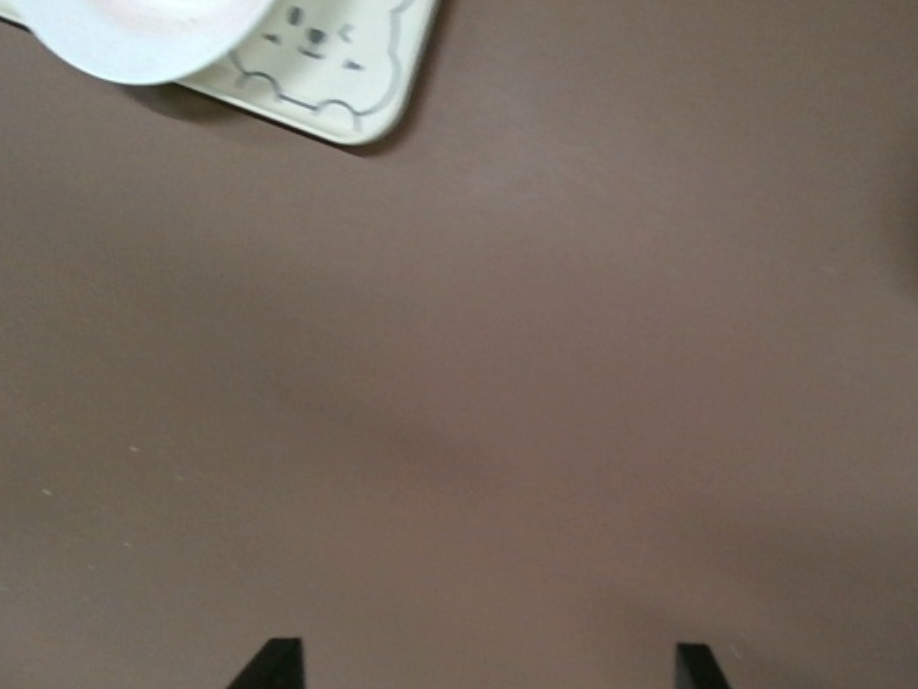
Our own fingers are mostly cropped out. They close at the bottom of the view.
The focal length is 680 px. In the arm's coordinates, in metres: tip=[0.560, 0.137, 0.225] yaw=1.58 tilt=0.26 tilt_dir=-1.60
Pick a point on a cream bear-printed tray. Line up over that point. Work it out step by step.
Cream bear-printed tray: pixel (327, 65)
Going straight down, the gripper lands at: (621, 480)
Error right in the picture ≈ -0.173 m
Error up in the picture ≈ 0.243 m
Picture right, in the arm's axes = (cos(yaw), sin(yaw)) = (cos(1.58), sin(1.58)) = (-0.009, 1.000)
Picture up, in the arm's axes = (-sin(yaw), cos(yaw)) = (-1.000, -0.009)
Move = error right · picture right + error up · picture up = -0.173 · (-0.009, 1.000) + 0.243 · (-1.000, -0.009) = (-0.241, -0.175) m
New position = tip + move = (0.560, 0.137) + (-0.241, -0.175) = (0.319, -0.038) m
Distance to move = √((-0.241)² + (-0.175)²) = 0.298 m
Lined up to begin with (within 0.02 m)? 0.298 ≥ 0.02, so no
